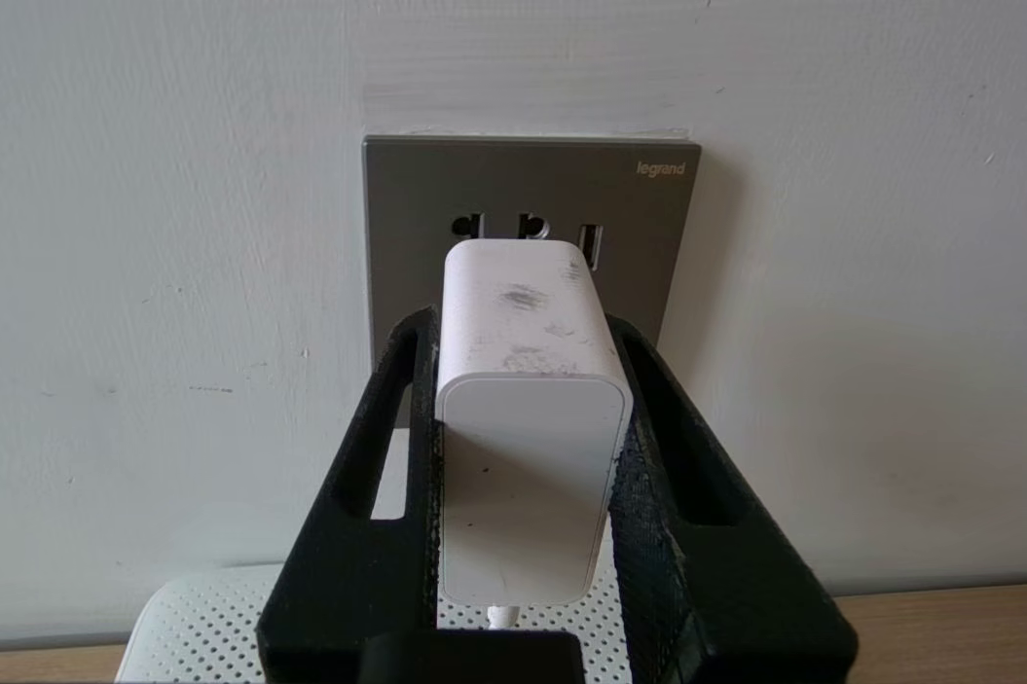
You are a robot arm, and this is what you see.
Question: Can you work out the 3D position of the white adapter relative to the camera? Please use x right, y forward, z up and give the numbers in cm.
Answer: (1.0, 10.0, -1.2)

Question: What are the camera-frame x, y, z coordinates of the dark-grey wall socket, in cm? The axes are x right, y forward, z up.
Answer: (-1.1, 16.3, 4.2)

Question: How many cm is the white router from the camera along each axis? The axes are x right, y forward, z up; give signed x, y, z.
Answer: (-9.1, 21.5, -9.4)

